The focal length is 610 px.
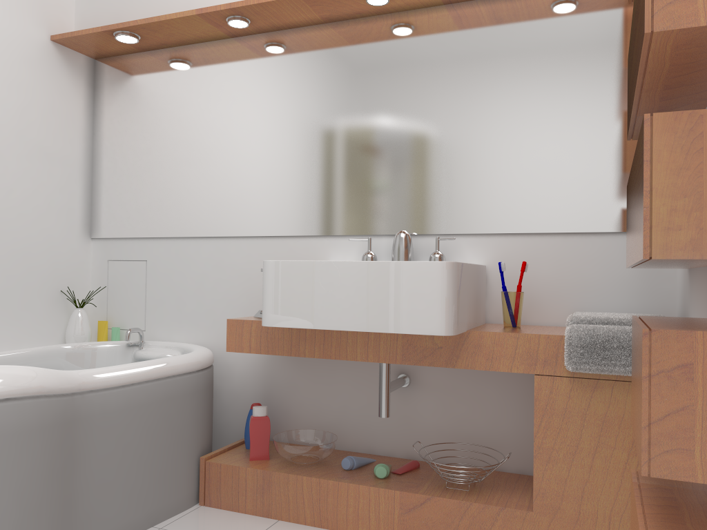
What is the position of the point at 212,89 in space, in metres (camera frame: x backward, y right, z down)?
(-2.76, -0.63, -0.79)

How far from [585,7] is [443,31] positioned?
0.51 meters

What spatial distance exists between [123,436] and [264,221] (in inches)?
41.4

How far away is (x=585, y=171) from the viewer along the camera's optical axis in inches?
84.7

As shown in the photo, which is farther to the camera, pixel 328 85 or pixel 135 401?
pixel 328 85

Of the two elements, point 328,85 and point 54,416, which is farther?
point 328,85

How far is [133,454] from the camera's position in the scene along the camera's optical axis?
2.03 meters

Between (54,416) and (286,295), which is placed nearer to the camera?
(54,416)

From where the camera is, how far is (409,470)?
2.22m

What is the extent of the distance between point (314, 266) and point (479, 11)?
3.89 ft

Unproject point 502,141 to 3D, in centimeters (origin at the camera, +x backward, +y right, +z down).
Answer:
(-226, 55, -46)

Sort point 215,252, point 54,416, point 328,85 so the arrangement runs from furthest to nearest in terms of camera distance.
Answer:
point 215,252 → point 328,85 → point 54,416

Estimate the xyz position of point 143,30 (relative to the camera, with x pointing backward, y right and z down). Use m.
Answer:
(-2.66, -0.91, -1.02)

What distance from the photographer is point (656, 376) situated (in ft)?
3.33

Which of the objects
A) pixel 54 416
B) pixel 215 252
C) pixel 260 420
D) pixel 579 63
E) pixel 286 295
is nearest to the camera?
pixel 54 416

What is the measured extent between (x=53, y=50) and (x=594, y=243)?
248cm

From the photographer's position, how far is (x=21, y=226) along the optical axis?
265 centimetres

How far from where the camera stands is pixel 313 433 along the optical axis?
2.45m

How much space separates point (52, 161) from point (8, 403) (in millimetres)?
1658

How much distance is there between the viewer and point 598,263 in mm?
2136

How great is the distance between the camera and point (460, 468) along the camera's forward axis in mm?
2263

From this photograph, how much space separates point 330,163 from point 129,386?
3.80 feet

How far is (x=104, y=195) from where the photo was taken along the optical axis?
2.98 m
